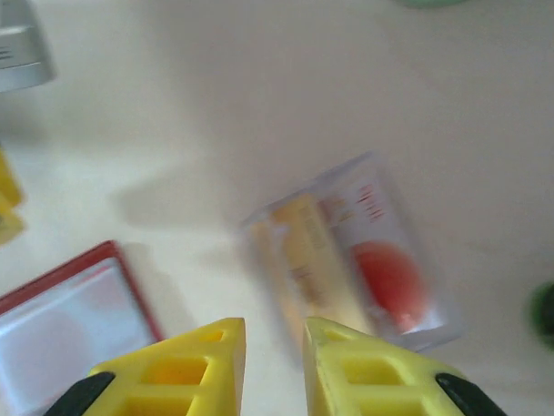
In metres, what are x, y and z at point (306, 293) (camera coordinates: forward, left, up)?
(0.216, -0.018, -0.051)

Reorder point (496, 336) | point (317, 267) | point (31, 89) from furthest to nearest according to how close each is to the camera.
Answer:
1. point (31, 89)
2. point (496, 336)
3. point (317, 267)

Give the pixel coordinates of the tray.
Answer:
(441, 330)

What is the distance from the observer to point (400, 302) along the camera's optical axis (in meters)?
0.193

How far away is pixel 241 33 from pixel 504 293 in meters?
0.263

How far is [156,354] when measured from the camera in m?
0.070

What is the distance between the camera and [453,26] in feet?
0.896

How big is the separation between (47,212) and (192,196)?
0.101 meters

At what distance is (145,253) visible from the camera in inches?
9.45

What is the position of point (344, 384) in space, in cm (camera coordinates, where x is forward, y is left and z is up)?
(6.1, -1.1, -3.0)

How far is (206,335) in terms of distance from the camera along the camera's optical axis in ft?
0.260

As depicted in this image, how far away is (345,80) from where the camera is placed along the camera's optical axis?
0.866ft

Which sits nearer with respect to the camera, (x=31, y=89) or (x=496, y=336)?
(x=496, y=336)

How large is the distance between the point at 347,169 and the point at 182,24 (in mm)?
172

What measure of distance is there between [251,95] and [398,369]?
0.746 feet

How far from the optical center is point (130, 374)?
0.062 metres

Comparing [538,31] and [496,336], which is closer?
[496,336]

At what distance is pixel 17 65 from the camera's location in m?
0.143
